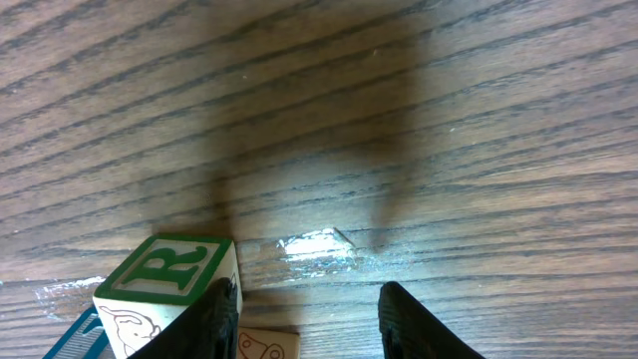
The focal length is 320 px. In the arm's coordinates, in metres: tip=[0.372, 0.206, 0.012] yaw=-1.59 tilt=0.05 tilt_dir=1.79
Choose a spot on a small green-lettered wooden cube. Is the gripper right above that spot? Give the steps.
Small green-lettered wooden cube: at (160, 279)
Going straight down, the gripper lands at: (318, 259)
Offset right in the picture ≈ -0.044 m
Offset up in the picture ≈ 0.007 m (as if seen from straight overhead; perspective puts the point's pixel below the landing spot)
Picture right, in the arm's axes = (cos(yaw), sin(yaw)) = (cos(-1.59), sin(-1.59)) = (-0.019, -1.000)
Picture up, in the arm's axes = (-sin(yaw), cos(yaw)) = (1.000, -0.019)
Move = offset right × picture right + offset up × picture up = -0.044 × (-0.019, -1.000) + 0.007 × (1.000, -0.019) = (0.008, 0.044) m
New position = tip + move = (0.372, 0.206) + (0.008, 0.044) = (0.380, 0.250) m
Distance to move = √(0.008² + 0.044²) = 0.045 m
Lined up (within 0.02 m)? 0.045 ≥ 0.02, so no
